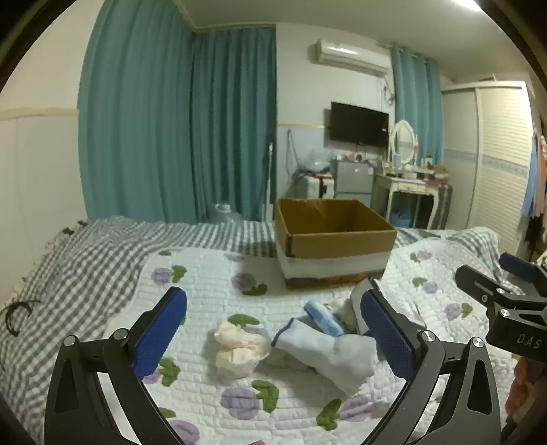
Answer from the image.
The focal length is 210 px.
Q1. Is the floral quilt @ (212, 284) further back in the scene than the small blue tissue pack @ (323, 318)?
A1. yes

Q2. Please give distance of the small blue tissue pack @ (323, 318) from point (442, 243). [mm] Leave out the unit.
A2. 439

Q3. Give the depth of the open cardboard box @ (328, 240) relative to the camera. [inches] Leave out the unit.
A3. 12.9

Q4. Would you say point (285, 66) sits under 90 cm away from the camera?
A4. no

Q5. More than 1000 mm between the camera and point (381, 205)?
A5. yes

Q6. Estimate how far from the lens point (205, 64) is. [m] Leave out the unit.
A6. 1.661

